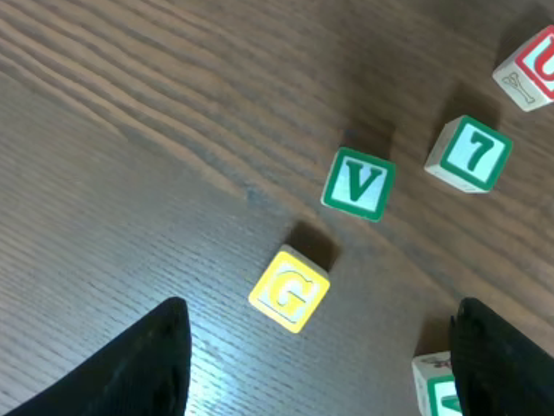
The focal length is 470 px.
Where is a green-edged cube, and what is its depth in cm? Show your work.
Location: (361, 179)
Edge pixels: (329, 174), (388, 194)
Size in pixels = √((388 - 329)² + (194 - 174)²) = 62 px
True size ≈ 3.1 cm
Distance from the camera = focal length · true size / size in pixels = 470 · 3.1 / 62 = 23.5 cm
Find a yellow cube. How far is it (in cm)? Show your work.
Location: (292, 287)
Edge pixels: (272, 317), (310, 260)
Size in pixels = √((310 - 272)² + (317 - 260)²) = 69 px
True size ≈ 3.3 cm
Distance from the camera = focal length · true size / size in pixels = 470 · 3.3 / 69 = 22.5 cm
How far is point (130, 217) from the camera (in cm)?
25.8
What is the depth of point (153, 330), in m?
0.077
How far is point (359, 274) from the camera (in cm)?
26.0
